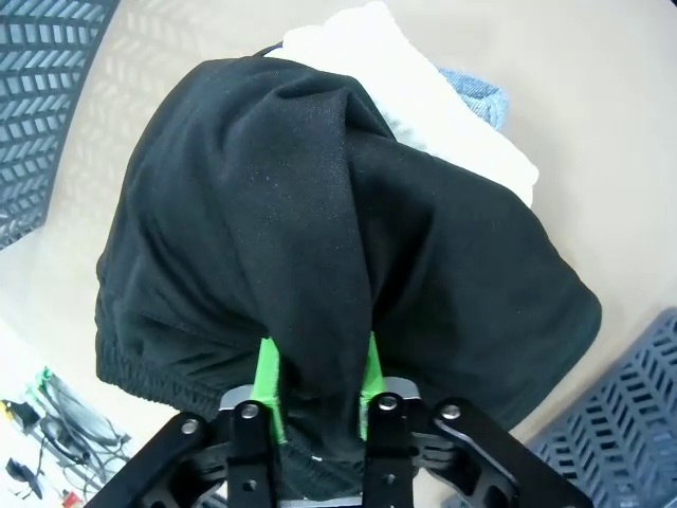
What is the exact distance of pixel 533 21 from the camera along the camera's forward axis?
0.158m

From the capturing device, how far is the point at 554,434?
23.5 cm

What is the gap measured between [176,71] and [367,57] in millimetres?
144

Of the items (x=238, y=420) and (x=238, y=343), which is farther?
(x=238, y=343)

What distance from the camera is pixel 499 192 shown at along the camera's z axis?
118 mm

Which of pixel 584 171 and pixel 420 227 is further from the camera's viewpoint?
pixel 584 171

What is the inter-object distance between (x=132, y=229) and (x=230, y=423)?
0.270 feet

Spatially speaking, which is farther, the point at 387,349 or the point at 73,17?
the point at 73,17

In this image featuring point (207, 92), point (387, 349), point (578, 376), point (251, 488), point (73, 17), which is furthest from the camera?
point (578, 376)

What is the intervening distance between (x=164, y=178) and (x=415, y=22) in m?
0.150

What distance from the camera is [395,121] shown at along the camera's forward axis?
5.04 inches

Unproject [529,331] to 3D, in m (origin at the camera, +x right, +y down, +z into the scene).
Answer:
(0.073, 0.026, 0.132)

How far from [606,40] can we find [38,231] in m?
0.458

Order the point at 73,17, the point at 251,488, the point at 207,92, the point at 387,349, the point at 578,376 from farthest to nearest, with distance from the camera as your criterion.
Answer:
the point at 578,376 → the point at 73,17 → the point at 387,349 → the point at 207,92 → the point at 251,488

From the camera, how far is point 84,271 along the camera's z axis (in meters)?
0.281

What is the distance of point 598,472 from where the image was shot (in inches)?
6.77

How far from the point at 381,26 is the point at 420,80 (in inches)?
1.06

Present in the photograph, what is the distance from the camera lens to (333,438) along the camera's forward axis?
0.426ft

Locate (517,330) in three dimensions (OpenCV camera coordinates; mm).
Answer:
(67, 25, 131)

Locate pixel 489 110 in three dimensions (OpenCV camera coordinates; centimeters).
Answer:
(6.1, -6.1, 13.7)

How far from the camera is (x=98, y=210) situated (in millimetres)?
254

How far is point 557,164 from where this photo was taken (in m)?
0.185

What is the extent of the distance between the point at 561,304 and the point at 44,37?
0.308 meters
